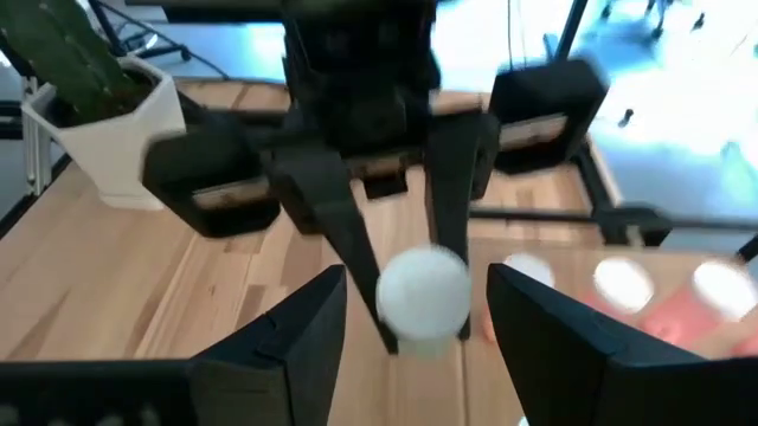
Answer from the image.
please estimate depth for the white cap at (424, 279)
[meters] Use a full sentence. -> The estimated depth of the white cap at (424, 279) from the camera is 0.110 m.
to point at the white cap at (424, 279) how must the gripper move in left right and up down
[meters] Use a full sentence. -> The lateral and vertical move bringing the gripper in line with the white cap at (424, 279) is 0.001 m to the right and 0.001 m down.
